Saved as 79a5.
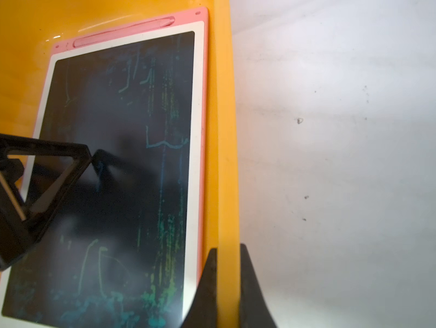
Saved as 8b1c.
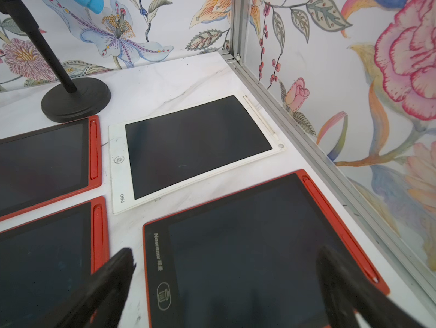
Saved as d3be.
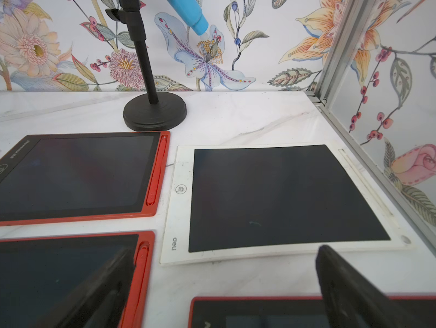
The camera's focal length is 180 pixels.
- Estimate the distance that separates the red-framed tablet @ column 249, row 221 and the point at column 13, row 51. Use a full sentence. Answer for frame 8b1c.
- A string stretched from the red-framed tablet @ column 249, row 221 to the point at column 13, row 51 would measure 54.5 centimetres.
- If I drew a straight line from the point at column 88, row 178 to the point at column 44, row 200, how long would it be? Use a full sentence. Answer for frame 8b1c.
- The segment joining the point at column 88, row 178 and the point at column 44, row 200 has a length of 5.3 centimetres.
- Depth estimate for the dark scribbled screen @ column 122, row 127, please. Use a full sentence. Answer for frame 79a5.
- From where the picture was taken, the dark scribbled screen @ column 122, row 127 is about 14.7 centimetres away.
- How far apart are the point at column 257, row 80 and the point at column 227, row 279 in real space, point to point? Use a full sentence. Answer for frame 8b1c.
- A straight line from the point at column 257, row 80 to the point at column 227, row 279 would be 43.8 centimetres long.
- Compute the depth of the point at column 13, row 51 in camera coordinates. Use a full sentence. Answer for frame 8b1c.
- The camera's distance to the point at column 13, row 51 comes out to 36.6 centimetres.
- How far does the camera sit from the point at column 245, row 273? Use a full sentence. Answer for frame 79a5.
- The distance between the lens and the point at column 245, row 273 is 7.5 centimetres.
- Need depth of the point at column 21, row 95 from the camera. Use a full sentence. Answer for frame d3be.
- The point at column 21, row 95 appears at a camera distance of 38.5 centimetres.
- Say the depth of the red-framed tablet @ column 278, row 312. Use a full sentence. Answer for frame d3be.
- Along the camera's viewing axis, the red-framed tablet @ column 278, row 312 is 14.8 centimetres out.
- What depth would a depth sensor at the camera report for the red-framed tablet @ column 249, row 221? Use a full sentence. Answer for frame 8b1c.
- The estimated depth of the red-framed tablet @ column 249, row 221 from the camera is 22.2 centimetres.
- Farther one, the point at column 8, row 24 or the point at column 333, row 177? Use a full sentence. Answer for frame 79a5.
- Between the point at column 8, row 24 and the point at column 333, row 177, the one lying at greater depth is the point at column 8, row 24.
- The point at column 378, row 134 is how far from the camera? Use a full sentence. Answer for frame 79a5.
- The image puts the point at column 378, row 134 at a depth of 11.7 centimetres.
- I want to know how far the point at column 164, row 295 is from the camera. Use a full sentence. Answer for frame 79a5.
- By my estimate, the point at column 164, row 295 is 12.0 centimetres from the camera.
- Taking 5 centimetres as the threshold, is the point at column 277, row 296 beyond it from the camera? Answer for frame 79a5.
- Yes
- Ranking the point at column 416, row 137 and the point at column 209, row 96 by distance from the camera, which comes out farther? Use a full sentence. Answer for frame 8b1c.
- Comparing how far the point at column 416, row 137 and the point at column 209, row 96 are from the camera, the farther is the point at column 209, row 96.
